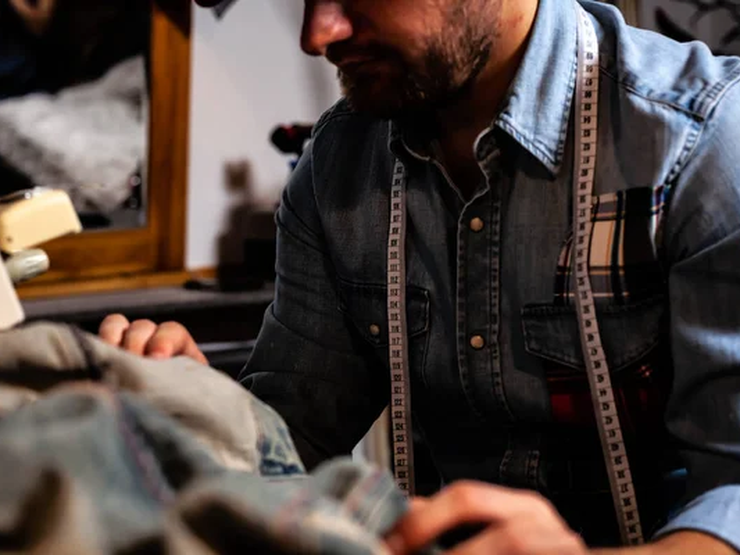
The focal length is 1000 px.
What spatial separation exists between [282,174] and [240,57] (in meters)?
0.28

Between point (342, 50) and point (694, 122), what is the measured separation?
0.34 m

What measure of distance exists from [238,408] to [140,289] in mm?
1587

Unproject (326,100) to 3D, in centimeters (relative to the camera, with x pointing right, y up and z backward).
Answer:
(-10, 43, -242)

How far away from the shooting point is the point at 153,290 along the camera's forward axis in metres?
2.14

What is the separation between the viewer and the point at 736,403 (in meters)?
0.83

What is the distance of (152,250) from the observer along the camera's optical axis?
7.22 ft

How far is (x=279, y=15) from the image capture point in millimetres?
2311

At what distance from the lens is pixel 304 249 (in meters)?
1.17

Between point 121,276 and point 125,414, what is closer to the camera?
point 125,414

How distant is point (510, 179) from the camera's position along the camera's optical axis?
3.31ft

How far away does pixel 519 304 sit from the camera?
3.29 feet

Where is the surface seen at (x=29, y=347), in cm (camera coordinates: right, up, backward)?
(-19, -4, -57)

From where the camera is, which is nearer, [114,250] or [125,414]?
[125,414]

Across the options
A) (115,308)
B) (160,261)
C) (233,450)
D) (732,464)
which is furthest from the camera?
(160,261)

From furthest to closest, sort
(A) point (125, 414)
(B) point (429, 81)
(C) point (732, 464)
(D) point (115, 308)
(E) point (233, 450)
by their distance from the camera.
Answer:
1. (D) point (115, 308)
2. (B) point (429, 81)
3. (C) point (732, 464)
4. (E) point (233, 450)
5. (A) point (125, 414)

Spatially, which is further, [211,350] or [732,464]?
[211,350]

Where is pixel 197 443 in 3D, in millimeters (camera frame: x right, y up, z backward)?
(-90, -87, -525)

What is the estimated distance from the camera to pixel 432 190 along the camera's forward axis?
41.8 inches

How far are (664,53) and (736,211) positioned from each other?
227 millimetres

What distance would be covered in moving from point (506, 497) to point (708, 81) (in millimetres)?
560

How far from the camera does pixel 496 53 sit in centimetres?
103

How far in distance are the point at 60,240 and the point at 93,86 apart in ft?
1.06
